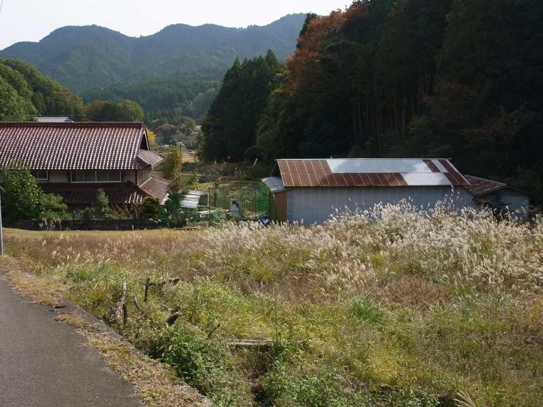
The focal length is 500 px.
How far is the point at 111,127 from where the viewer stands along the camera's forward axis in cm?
2959

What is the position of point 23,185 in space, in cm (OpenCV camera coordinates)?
(-1175, -83, 2307)

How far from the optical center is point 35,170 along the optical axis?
86.7ft

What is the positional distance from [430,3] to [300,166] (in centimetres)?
1708

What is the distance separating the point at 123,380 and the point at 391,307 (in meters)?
4.68

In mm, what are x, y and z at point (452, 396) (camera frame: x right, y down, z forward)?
(1886, 2019, 5352)

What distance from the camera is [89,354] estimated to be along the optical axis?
5.41 metres

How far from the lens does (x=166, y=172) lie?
39253 mm

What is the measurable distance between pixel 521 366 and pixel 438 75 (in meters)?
25.1

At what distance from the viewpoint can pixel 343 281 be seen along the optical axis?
887 centimetres

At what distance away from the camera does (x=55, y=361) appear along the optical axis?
522 centimetres

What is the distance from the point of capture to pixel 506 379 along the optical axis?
562cm

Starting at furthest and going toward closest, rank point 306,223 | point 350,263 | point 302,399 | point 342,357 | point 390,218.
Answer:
point 306,223 > point 390,218 > point 350,263 > point 342,357 > point 302,399

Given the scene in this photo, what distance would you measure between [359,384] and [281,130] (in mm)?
40647

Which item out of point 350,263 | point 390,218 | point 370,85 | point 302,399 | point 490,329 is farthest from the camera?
point 370,85

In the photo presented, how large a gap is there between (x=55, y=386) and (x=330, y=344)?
3.17m

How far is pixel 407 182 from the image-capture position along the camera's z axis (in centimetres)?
2154

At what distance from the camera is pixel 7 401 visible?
4359 millimetres

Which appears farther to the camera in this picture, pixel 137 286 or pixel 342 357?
pixel 137 286

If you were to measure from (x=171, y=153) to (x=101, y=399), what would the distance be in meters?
35.3

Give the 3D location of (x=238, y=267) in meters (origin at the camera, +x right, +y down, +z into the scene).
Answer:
(-0.69, 1.30, 10.21)

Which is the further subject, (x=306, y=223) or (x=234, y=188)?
(x=234, y=188)

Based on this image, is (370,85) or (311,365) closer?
(311,365)
